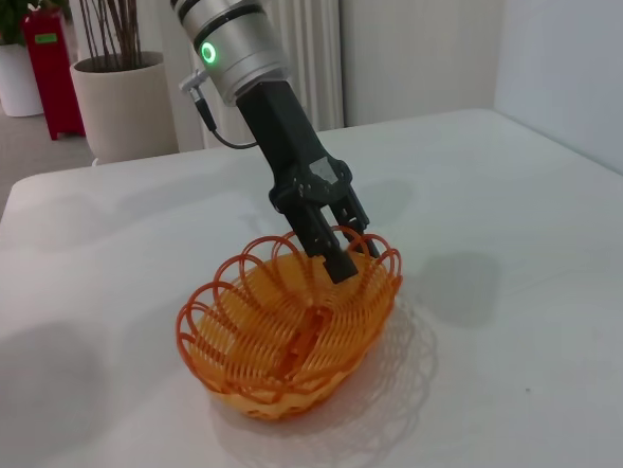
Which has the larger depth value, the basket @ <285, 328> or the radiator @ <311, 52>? radiator
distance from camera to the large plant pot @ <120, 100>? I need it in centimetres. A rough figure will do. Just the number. 212
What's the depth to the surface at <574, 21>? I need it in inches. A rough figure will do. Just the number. 26
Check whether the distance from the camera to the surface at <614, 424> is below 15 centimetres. no
